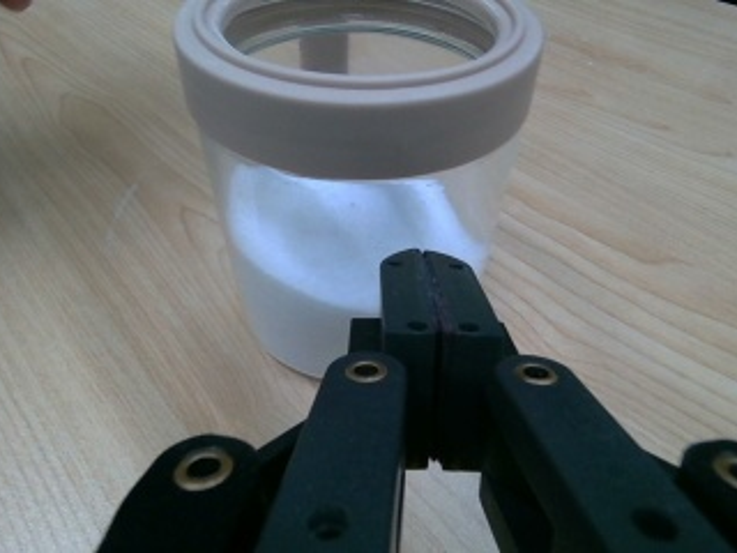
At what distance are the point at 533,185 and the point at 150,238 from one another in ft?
0.529

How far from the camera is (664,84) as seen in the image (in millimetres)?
294

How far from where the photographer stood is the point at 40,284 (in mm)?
177

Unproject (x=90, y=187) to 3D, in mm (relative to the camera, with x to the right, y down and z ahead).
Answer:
(-118, -38, 214)

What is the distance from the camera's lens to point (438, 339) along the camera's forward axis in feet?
0.268

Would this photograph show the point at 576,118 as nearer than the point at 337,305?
No

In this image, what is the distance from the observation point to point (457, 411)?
80 mm

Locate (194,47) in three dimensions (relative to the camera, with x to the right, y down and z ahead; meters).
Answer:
(-0.033, -0.044, 0.095)

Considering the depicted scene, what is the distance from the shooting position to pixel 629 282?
0.596 ft

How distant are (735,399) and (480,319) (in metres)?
0.119

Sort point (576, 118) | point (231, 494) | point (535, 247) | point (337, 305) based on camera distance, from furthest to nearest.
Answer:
point (576, 118), point (535, 247), point (337, 305), point (231, 494)

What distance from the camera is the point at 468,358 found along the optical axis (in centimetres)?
7.8

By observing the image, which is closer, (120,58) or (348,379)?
(348,379)

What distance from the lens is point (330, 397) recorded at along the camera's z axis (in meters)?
0.067

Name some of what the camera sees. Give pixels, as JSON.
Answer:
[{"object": "jar", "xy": [353, 187]}]

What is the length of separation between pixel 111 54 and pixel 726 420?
1.160 ft

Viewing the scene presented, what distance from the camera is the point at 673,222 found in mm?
205

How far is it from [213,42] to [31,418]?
0.384ft
